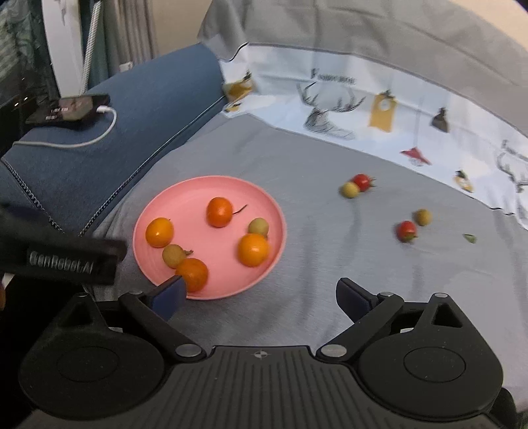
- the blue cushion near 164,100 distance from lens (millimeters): 386
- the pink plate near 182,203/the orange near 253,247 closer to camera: orange
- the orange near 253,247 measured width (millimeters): 37
